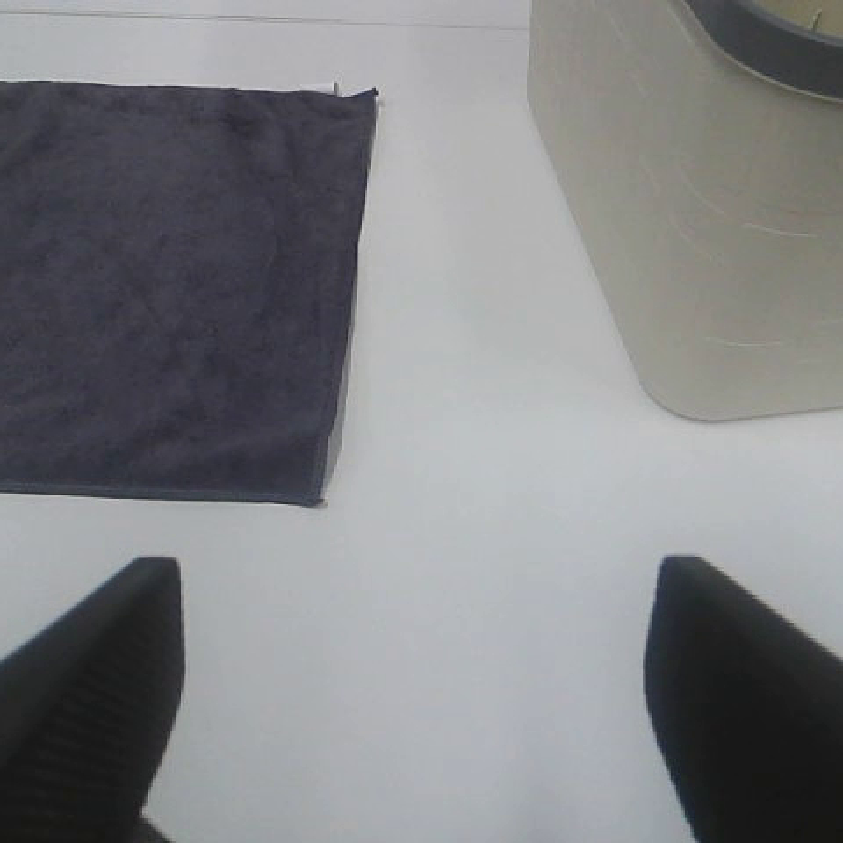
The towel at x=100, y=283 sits 0.432 m from the gripper's fingertips.
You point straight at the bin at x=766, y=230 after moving 0.139 m to the right and 0.009 m up.
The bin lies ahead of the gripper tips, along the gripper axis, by 0.233 m.
